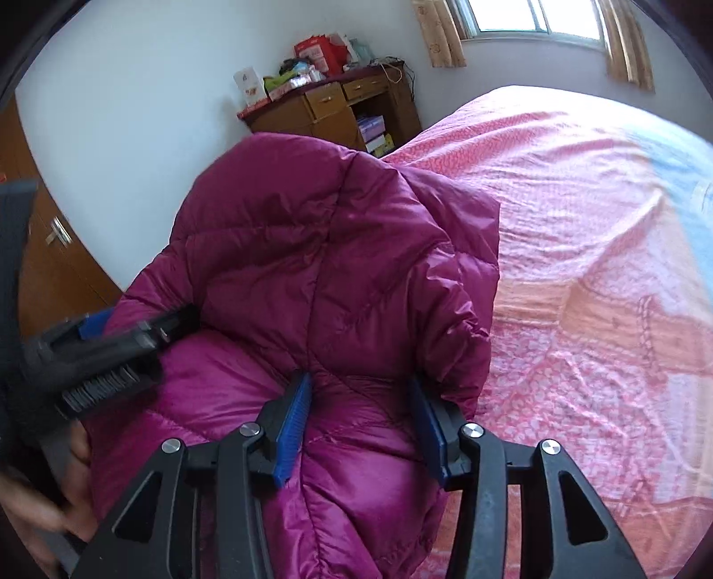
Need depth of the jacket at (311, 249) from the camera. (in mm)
The camera is 121 mm from the jacket at (311, 249).
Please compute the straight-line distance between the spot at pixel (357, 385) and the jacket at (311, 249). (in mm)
Around 63 mm.
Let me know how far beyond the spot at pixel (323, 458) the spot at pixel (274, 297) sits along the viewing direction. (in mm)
Close to 31 mm.
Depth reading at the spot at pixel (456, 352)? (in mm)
That's 86 mm.
